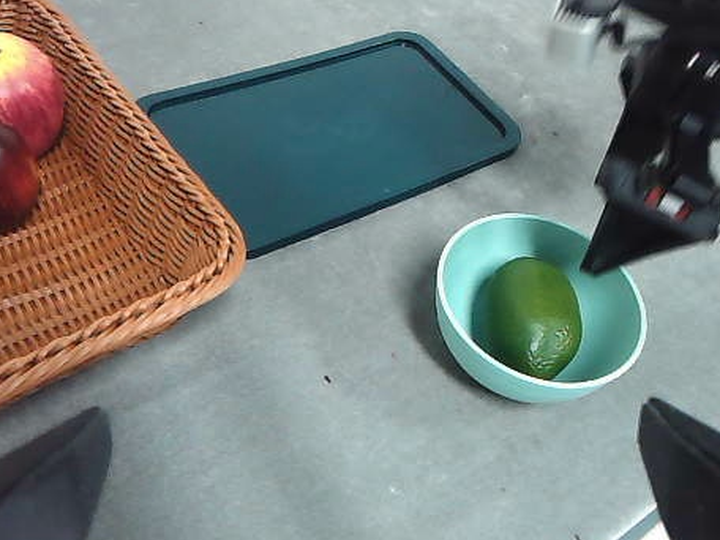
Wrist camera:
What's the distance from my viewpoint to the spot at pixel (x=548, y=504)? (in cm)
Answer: 38.5 cm.
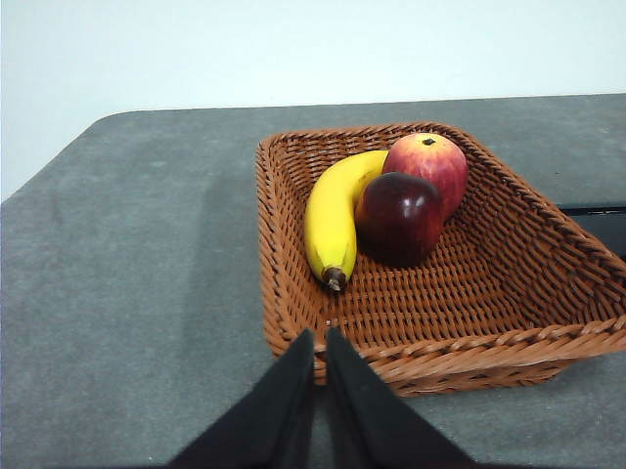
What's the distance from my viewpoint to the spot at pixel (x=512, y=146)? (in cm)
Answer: 54.9 cm.
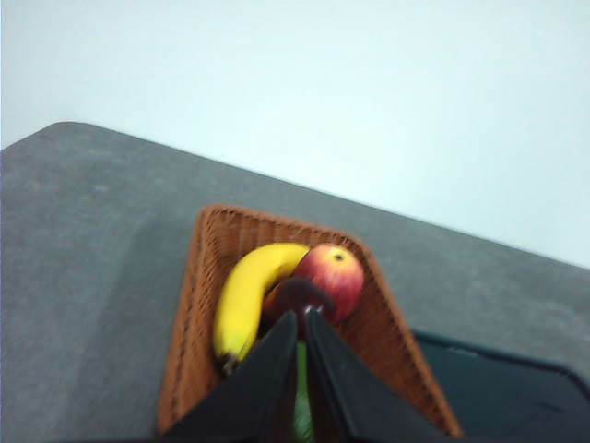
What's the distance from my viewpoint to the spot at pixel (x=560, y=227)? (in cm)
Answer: 85.1 cm.
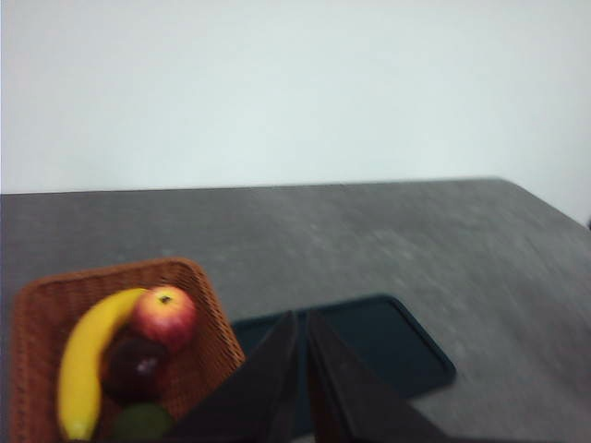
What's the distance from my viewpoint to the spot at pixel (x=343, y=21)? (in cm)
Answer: 74.5 cm.
